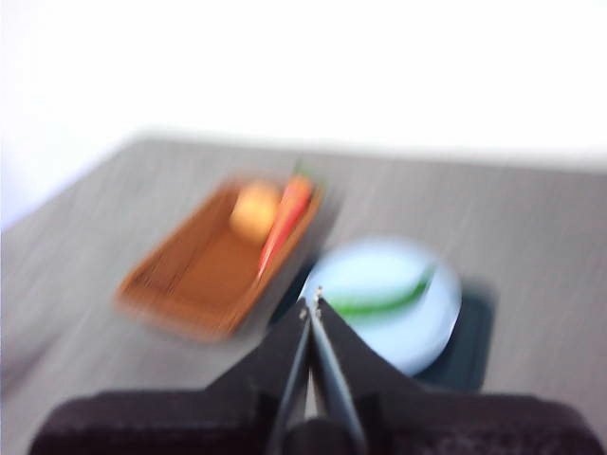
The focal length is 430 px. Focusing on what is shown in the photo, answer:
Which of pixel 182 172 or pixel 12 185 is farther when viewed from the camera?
pixel 12 185

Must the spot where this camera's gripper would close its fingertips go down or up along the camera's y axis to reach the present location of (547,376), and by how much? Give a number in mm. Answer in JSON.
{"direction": "down", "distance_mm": 132}

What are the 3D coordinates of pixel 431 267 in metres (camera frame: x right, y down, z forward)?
(0.171, 0.059, 0.609)

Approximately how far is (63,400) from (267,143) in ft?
2.040

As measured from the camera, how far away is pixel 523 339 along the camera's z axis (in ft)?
1.635

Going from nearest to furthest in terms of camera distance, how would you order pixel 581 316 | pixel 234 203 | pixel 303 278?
1. pixel 581 316
2. pixel 303 278
3. pixel 234 203

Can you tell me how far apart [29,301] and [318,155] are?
56.4 centimetres

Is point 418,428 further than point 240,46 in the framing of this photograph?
No

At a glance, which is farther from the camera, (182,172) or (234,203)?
(182,172)

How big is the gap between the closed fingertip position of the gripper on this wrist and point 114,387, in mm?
494

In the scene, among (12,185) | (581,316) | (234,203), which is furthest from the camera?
(12,185)

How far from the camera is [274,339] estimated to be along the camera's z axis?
100mm

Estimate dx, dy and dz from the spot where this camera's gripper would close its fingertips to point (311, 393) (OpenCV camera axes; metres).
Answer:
(-0.001, 0.099, 0.205)

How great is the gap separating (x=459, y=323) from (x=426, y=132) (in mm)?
429

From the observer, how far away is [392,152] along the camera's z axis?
85.8 cm

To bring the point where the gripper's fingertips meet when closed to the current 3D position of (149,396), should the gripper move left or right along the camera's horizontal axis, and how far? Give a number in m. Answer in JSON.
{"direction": "left", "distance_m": 0.022}

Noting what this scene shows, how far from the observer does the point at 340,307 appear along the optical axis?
0.552 metres

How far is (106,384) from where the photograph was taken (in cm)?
52.7

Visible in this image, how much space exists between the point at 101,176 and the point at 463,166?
74.9cm

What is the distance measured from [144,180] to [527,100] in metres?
0.744

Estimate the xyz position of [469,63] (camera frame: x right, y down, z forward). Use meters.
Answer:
(0.264, -0.273, 0.718)

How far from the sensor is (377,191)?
0.765m

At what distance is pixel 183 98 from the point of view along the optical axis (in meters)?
0.970

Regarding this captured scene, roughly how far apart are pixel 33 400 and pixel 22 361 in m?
0.074

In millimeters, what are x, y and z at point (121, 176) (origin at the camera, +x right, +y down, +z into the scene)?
(-407, -106, 923)

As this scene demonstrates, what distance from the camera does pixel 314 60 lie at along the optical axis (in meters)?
0.811

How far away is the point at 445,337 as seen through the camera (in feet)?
1.633
